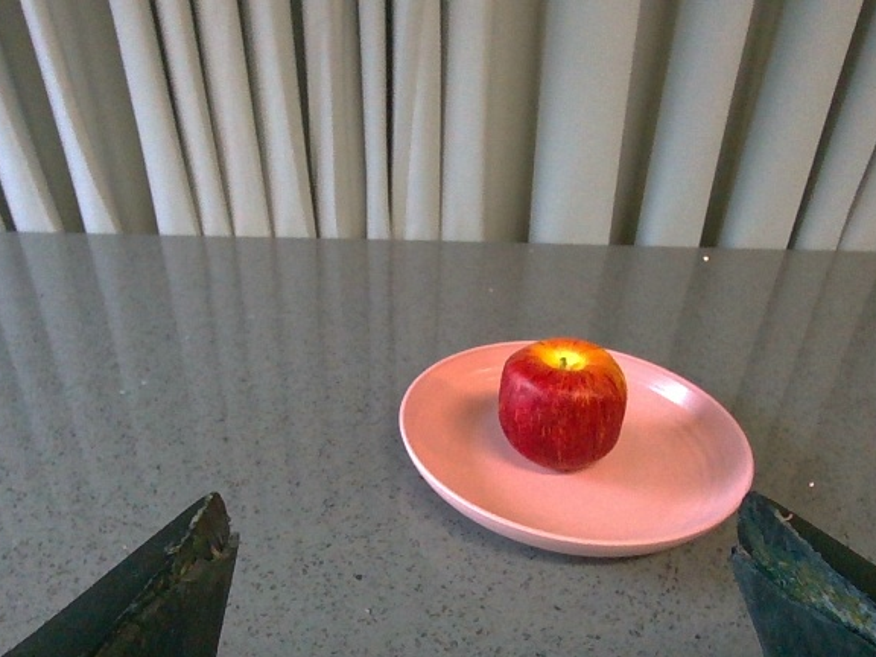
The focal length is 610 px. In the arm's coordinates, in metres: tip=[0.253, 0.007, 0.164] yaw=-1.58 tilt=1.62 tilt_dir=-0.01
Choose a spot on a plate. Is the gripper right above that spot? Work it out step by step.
Plate: pixel (647, 487)
Where the gripper would land: below the image
Error right in the image ≈ 0.120 m
Error up in the image ≈ 0.183 m
Image right, in the arm's axes = (cos(yaw), sin(yaw)) = (cos(-1.58), sin(-1.58)) = (-0.009, -1.000)
Image up, in the arm's axes = (-sin(yaw), cos(yaw)) = (1.000, -0.009)
Move = error right · image right + error up · image up = 0.120 · (-0.009, -1.000) + 0.183 · (1.000, -0.009) = (0.182, -0.122) m
New position = tip + move = (0.253, 0.007) + (0.182, -0.122) = (0.435, -0.115) m
Length of the move = √(0.182² + (-0.122)²) = 0.219 m
Lined up (within 0.02 m)? 0.219 ≥ 0.02, so no
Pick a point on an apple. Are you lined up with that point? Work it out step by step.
Apple: pixel (563, 402)
Where the gripper would land: below the image
Error right in the image ≈ 0.066 m
Error up in the image ≈ 0.183 m
Image right, in the arm's axes = (cos(yaw), sin(yaw)) = (cos(-1.58), sin(-1.58)) = (-0.009, -1.000)
Image up, in the arm's axes = (-sin(yaw), cos(yaw)) = (1.000, -0.009)
Move = error right · image right + error up · image up = 0.066 · (-0.009, -1.000) + 0.183 · (1.000, -0.009) = (0.182, -0.068) m
New position = tip + move = (0.253, 0.007) + (0.182, -0.068) = (0.435, -0.061) m
Length of the move = √(0.182² + (-0.068)²) = 0.194 m
Lined up (within 0.02 m)? 0.194 ≥ 0.02, so no
